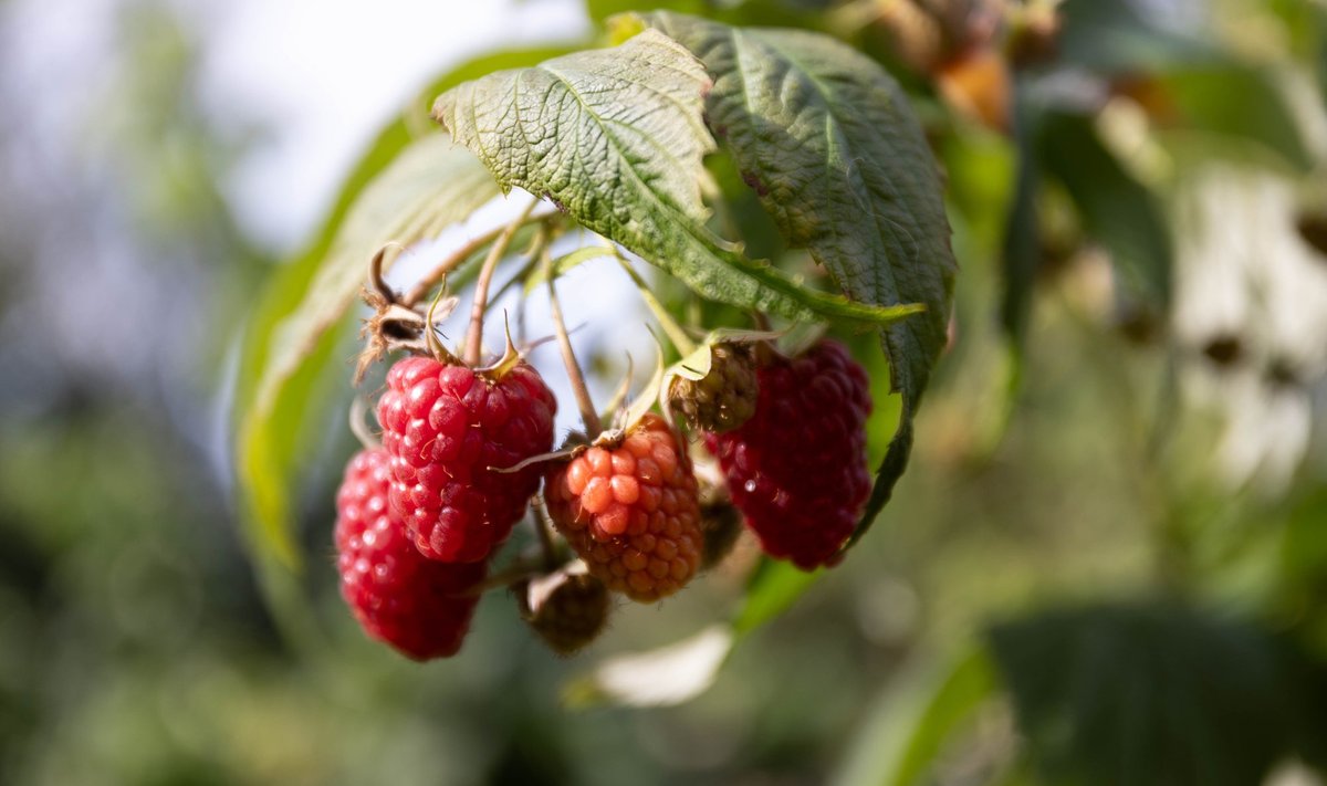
Q1. Estimate the camera's range to the orange unripe raspberry near column 631, row 511.
A1. 7.0 in

Q2. What's the distance from my viewpoint to the berry cluster near column 586, row 483?
A2. 7.2 in

Q3. What is the distance between the camera and the fruit stalk near column 571, row 357?
A3. 7.4 in

Q4. What distance separates the green serrated leaf near column 838, row 184 from the camera?
A4. 6.7 in

Q5. Estimate the distance that separates the fruit stalk near column 571, row 357 and the raspberry near column 803, row 456.
A5. 1.0 in

